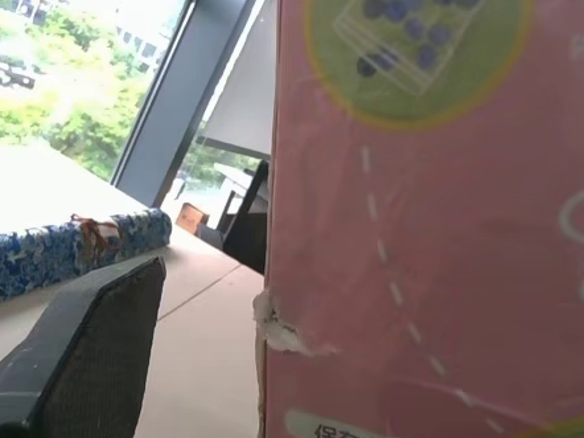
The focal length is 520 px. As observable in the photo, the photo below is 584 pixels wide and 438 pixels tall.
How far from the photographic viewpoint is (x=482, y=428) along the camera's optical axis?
0.210 ft

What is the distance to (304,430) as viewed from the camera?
7.2 cm

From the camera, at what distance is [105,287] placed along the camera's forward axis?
75 millimetres

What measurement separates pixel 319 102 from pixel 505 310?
33 millimetres

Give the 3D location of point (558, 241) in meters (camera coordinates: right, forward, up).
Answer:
(0.030, 0.059, -0.003)

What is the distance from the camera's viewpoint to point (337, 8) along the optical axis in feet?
0.203

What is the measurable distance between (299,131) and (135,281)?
4.0 cm

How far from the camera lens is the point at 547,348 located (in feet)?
0.200

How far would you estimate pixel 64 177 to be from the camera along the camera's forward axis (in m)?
0.738

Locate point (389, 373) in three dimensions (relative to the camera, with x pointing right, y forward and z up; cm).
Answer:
(1.2, 6.5, -2.0)

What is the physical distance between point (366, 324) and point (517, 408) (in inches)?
0.83

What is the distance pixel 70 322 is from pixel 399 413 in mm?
44

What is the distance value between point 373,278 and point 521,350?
2.0 centimetres

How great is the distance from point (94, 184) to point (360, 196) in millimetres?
769

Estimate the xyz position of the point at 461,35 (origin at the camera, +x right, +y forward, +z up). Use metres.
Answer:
(0.019, 0.059, 0.020)

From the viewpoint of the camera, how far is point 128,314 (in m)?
0.082

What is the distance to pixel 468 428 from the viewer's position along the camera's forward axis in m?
0.064

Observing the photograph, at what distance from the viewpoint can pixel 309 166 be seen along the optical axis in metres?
0.066
